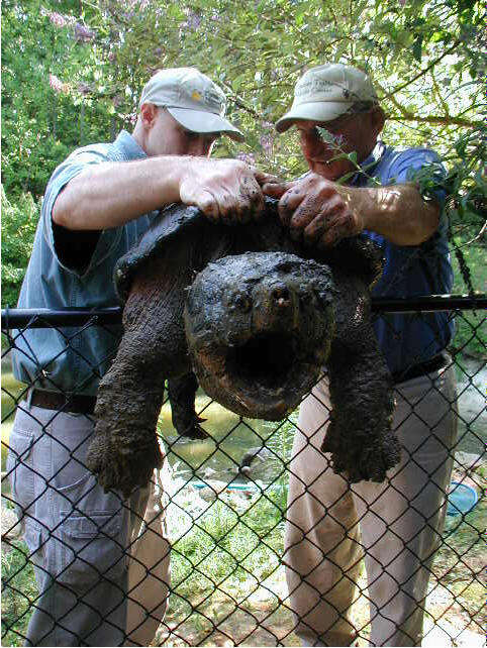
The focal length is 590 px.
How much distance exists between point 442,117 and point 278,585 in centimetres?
245

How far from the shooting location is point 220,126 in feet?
6.26

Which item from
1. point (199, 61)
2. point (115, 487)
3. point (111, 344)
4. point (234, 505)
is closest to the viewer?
point (115, 487)

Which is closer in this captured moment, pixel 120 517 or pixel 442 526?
pixel 120 517

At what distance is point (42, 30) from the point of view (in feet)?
38.4

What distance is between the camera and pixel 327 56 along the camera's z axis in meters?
2.59

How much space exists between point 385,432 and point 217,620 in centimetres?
205

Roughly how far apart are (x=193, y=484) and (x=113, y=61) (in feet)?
12.1

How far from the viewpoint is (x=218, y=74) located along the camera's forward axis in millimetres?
3139

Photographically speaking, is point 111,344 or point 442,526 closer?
point 111,344

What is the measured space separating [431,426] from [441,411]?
60 mm

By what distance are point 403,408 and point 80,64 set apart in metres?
11.5

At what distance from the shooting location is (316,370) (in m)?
1.08

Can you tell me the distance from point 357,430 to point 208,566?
2278mm

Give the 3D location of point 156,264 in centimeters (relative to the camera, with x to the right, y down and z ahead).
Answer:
(-19, -13, 129)

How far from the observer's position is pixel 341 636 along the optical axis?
235 centimetres

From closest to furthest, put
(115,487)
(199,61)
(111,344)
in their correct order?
(115,487) → (111,344) → (199,61)

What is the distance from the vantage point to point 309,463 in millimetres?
2205

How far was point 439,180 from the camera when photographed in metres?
1.60

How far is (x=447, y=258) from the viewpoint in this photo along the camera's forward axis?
6.43 feet

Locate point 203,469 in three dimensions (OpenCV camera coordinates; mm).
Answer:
(-354, 1294, 5254)

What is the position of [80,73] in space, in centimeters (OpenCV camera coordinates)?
(-307, -473, 1116)

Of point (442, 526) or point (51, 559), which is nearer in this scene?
point (51, 559)
